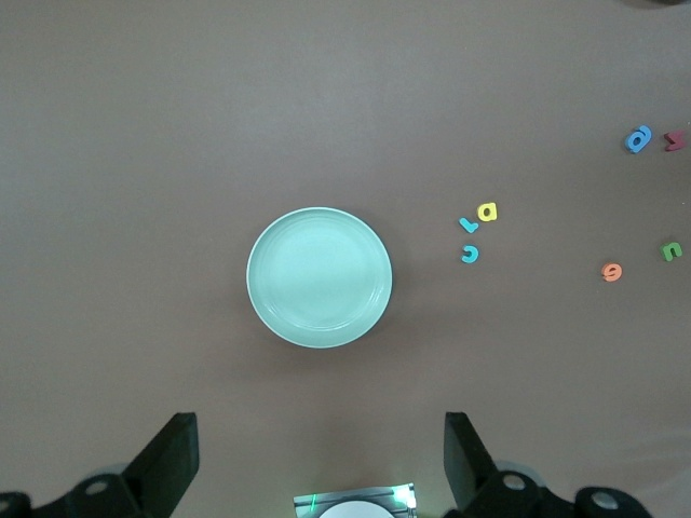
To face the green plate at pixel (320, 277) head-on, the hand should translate 31mm left and 5mm up.
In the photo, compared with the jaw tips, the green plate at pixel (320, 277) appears higher.
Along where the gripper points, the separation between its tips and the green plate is 430mm.
